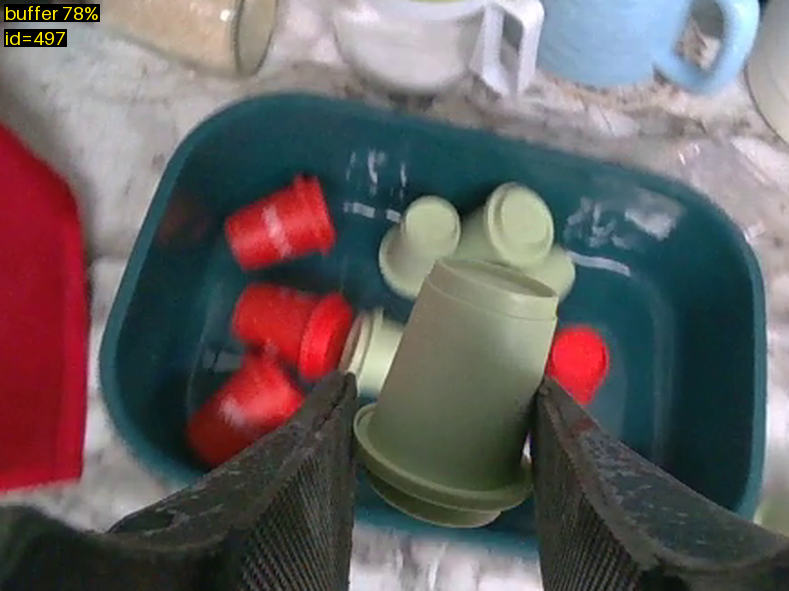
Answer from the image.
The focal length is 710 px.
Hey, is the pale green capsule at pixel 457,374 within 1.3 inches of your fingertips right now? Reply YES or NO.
YES
